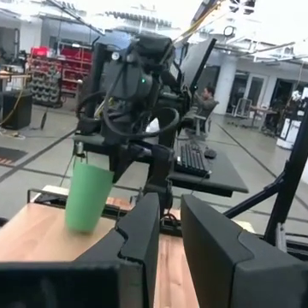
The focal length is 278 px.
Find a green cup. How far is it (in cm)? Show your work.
Pixel: (84, 197)
Opposite edges: (68, 195), (105, 202)
Apparent size = sqrt((105 - 68)**2 + (202 - 195)**2) = 38 px
Actual size ~ 7.1 cm
Depth = focal length * actual size / apparent size = 278 * 7.1 / 38 = 51.9 cm
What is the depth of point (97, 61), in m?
1.17
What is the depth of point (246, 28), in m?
4.60
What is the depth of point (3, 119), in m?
4.09
